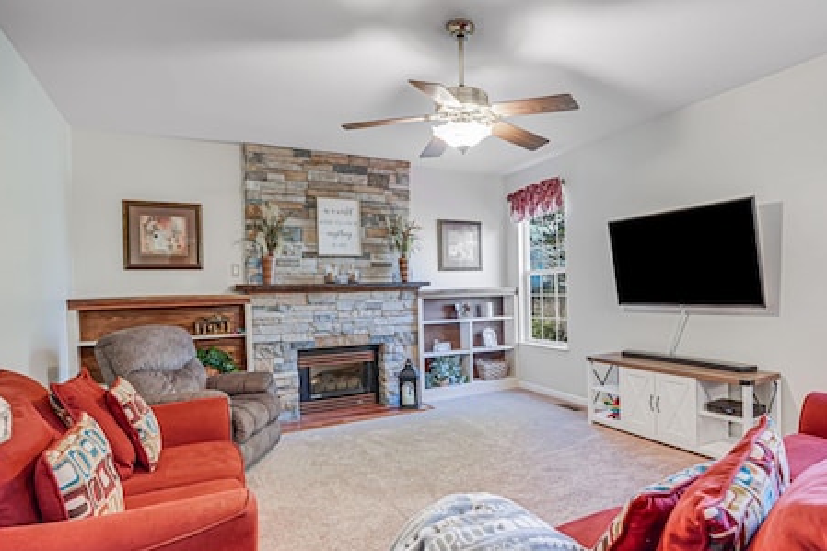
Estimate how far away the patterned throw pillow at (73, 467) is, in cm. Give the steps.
Edge pixels: (81, 412), (81, 518)
Real size ≈ 30.7 cm
Apparent size = 518 - 412 = 106 px
Focal length ≈ 530 px
Distance = focal length × real size / apparent size = 530 × 30.7 / 106 = 153.5 cm
